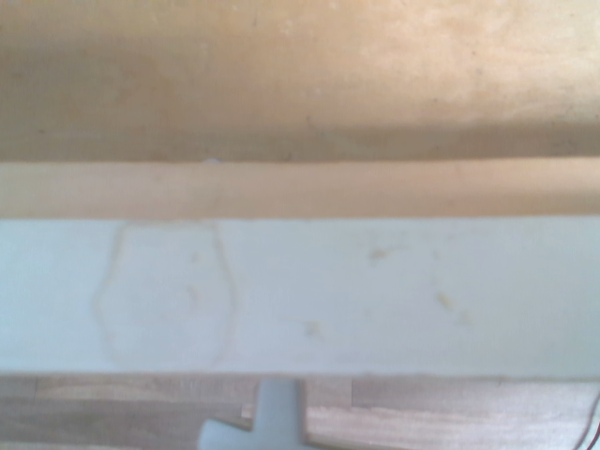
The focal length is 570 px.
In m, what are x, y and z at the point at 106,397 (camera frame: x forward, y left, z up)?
(0.900, 0.306, -0.278)

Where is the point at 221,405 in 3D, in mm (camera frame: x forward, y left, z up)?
(886, 123, -288)

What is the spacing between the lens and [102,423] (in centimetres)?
89.3

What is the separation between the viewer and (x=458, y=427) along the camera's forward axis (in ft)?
2.813

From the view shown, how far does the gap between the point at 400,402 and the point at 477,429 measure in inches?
4.64

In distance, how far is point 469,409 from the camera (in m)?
0.861

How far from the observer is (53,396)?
90.6 cm

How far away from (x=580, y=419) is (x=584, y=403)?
0.079 feet

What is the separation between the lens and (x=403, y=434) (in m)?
0.860

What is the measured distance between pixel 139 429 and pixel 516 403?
575 millimetres

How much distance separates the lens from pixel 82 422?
2.938 feet

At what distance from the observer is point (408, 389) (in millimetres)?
873

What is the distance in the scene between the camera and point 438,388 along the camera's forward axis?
87.0 centimetres

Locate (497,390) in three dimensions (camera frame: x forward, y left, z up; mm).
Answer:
(864, -295, -257)

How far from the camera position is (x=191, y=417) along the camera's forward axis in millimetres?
885
